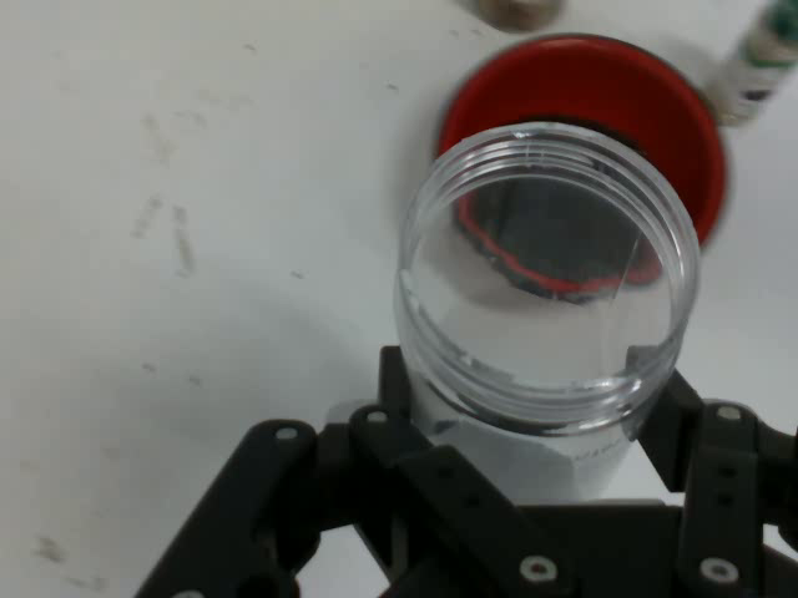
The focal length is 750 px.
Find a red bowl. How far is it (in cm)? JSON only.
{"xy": [602, 84], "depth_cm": 43.2}
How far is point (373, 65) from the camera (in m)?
0.478
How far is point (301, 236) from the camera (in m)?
0.442
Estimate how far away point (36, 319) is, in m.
0.423
